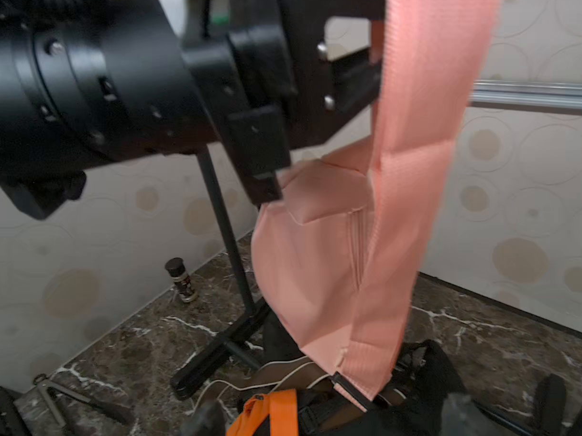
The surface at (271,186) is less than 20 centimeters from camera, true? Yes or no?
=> Yes.
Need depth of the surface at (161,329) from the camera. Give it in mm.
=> 770 millimeters.
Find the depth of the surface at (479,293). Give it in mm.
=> 720 millimeters.
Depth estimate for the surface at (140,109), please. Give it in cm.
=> 12.7 centimeters.
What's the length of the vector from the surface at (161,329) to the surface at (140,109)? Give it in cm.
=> 73.9 centimeters.
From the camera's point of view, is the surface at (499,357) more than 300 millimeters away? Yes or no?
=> Yes.
